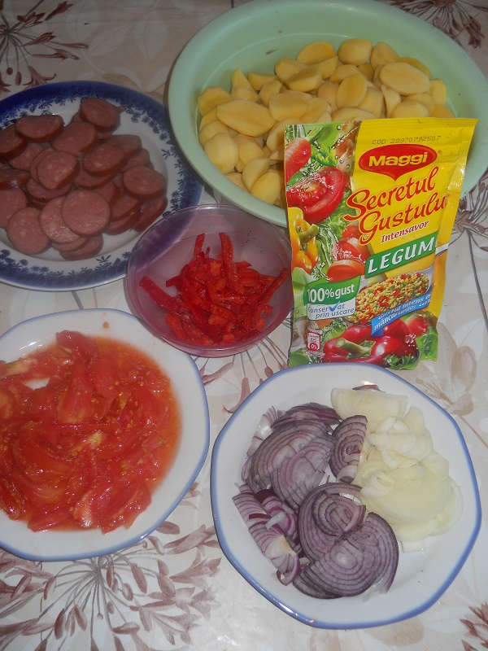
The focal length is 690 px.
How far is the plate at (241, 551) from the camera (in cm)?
54.8
